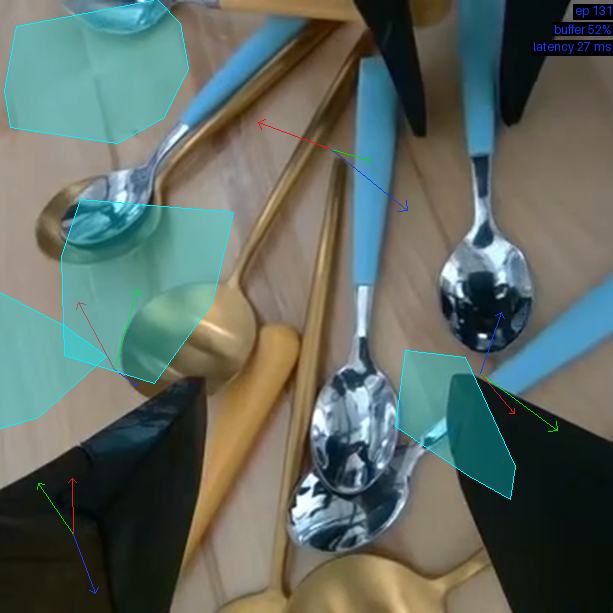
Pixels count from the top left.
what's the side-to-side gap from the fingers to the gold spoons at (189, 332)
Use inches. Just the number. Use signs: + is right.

-1.5

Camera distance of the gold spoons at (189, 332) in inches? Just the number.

7.8

